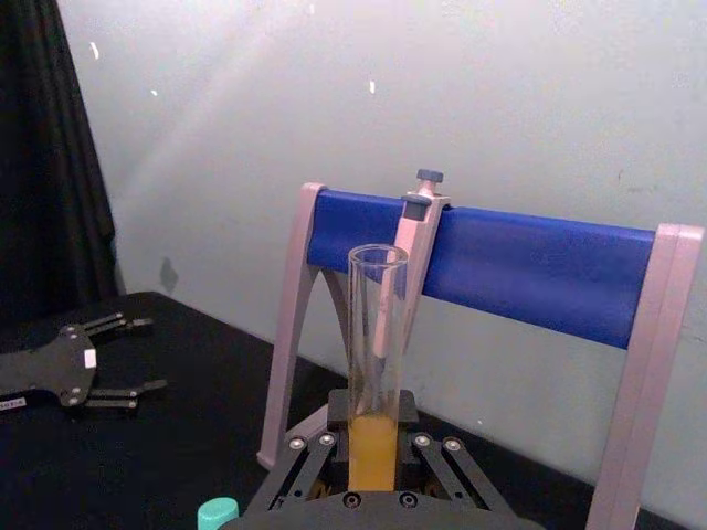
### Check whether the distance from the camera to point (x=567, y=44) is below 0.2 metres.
no

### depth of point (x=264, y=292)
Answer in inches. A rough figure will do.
~26 inches

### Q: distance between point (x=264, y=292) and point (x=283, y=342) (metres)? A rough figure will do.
~0.26 metres

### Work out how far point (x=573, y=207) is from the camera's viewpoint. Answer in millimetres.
~363 millimetres

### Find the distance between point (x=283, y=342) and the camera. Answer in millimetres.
~407 millimetres

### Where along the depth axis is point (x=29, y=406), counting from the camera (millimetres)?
~344 millimetres

